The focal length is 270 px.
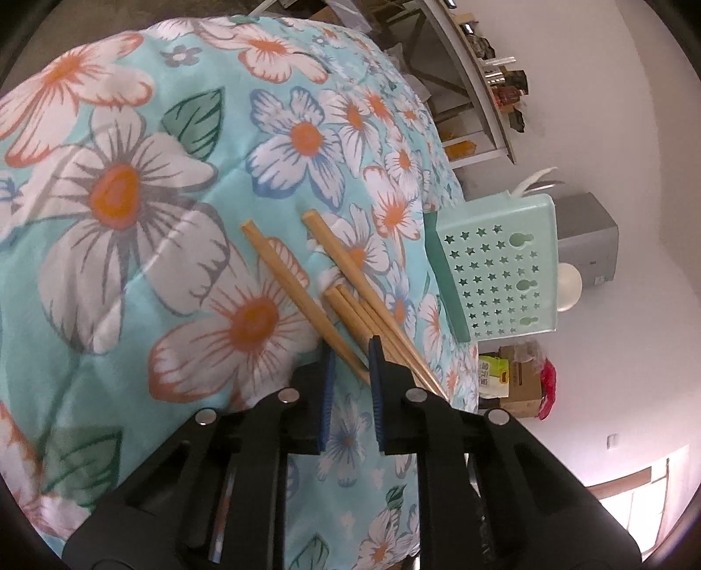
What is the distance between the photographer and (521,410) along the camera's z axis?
1.373m

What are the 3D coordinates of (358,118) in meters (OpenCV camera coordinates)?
(0.004, -0.103, 0.152)

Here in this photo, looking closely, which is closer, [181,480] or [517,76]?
[181,480]

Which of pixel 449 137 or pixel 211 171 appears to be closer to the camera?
pixel 211 171

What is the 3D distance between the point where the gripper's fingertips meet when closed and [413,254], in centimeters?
10.5

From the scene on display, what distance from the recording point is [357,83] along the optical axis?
0.186 meters

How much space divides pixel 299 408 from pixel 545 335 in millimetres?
2407

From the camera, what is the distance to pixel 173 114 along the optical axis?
62 mm

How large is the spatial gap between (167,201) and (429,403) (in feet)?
0.323

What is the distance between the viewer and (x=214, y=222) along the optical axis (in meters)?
0.075

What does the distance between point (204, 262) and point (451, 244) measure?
9.26 inches

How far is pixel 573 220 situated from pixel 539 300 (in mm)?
2193

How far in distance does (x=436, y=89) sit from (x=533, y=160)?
3.426 feet

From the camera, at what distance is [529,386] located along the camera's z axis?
4.443 ft

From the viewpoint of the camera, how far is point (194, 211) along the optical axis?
69 mm

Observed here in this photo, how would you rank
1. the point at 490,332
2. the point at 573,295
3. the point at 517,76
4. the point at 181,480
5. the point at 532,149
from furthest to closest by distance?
the point at 532,149
the point at 517,76
the point at 490,332
the point at 573,295
the point at 181,480

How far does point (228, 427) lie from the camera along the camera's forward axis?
0.215ft

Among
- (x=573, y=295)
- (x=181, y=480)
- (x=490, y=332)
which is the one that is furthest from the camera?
(x=490, y=332)

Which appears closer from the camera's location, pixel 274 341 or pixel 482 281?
pixel 274 341

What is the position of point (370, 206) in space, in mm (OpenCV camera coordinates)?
(12, -44, 161)

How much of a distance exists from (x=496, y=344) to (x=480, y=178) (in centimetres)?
146.5

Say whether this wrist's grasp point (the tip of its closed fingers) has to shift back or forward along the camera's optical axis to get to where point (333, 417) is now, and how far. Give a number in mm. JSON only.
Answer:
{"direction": "back", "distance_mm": 22}

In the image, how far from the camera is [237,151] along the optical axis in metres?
0.084

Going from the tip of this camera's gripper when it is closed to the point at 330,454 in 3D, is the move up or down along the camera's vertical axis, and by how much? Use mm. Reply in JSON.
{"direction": "down", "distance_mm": 42}

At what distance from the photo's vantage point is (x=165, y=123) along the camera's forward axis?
60 millimetres

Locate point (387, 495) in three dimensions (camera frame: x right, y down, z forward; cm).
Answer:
(2.4, 14.2, 13.4)

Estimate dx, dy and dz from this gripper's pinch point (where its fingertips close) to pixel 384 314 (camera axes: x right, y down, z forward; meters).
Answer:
(0.018, -0.015, 0.018)
